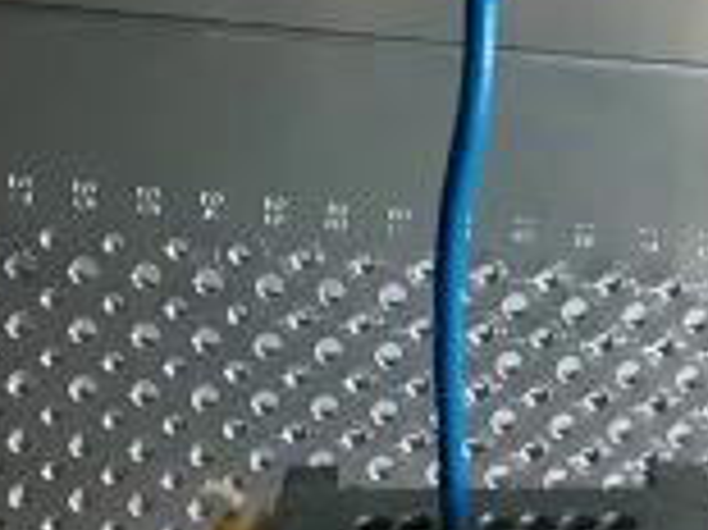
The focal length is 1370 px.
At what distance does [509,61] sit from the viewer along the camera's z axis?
42.7cm

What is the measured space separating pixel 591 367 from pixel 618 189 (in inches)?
2.35

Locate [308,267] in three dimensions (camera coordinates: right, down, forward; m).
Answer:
(-0.015, 0.001, 0.448)

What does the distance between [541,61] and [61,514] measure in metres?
0.221

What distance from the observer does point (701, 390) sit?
1.464ft

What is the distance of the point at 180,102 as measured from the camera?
439mm

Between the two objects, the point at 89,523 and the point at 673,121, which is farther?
the point at 89,523

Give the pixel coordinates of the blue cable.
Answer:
(459,203)

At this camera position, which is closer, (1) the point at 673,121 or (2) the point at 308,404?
(1) the point at 673,121

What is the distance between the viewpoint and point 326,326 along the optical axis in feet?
1.483

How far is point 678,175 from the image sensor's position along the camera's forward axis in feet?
1.413

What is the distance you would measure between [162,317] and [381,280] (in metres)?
0.073

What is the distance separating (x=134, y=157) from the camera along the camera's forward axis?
0.444m

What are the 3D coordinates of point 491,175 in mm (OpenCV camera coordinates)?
(43, -28, 436)

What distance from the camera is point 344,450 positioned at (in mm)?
462

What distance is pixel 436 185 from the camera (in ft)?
1.435

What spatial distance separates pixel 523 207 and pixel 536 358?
0.051m
